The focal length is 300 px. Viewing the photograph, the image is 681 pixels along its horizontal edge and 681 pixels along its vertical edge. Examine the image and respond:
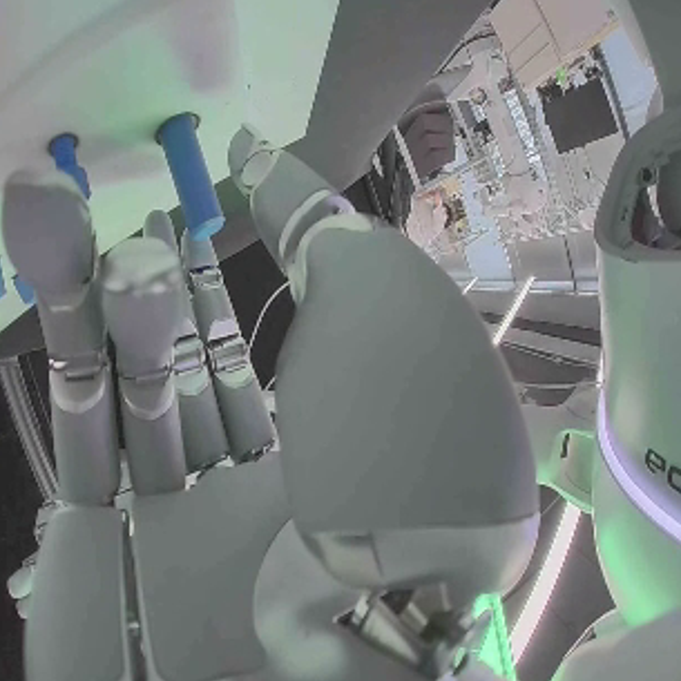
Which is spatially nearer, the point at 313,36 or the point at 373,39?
the point at 313,36

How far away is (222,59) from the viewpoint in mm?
89

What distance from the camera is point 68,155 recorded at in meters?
0.064

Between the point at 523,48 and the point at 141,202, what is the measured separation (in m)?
2.453

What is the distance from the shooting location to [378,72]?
0.608 ft

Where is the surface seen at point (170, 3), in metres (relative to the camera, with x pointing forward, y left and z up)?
(0.053, 0.046, 0.077)

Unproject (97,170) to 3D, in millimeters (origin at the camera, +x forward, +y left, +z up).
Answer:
(93, 105, 57)

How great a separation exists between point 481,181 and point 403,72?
346.0 cm

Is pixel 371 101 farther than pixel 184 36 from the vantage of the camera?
Yes

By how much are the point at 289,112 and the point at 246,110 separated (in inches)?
1.67

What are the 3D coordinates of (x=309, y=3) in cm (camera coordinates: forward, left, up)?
(8.8, 0.8, 10.7)

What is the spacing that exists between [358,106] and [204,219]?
18.4 centimetres

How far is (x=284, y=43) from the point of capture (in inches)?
4.06

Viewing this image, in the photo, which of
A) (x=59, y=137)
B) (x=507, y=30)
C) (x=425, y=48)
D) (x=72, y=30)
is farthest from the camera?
(x=507, y=30)

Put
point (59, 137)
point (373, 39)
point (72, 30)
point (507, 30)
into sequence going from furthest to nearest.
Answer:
point (507, 30) > point (373, 39) > point (59, 137) > point (72, 30)

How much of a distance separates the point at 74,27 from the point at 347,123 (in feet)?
0.827

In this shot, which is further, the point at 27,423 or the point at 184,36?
the point at 27,423

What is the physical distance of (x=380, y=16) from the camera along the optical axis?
121 millimetres

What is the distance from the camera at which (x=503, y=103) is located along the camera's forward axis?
7.260ft

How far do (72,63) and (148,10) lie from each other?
0.085 feet

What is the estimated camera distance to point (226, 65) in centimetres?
9.4

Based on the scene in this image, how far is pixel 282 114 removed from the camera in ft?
0.543

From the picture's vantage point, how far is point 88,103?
61 millimetres
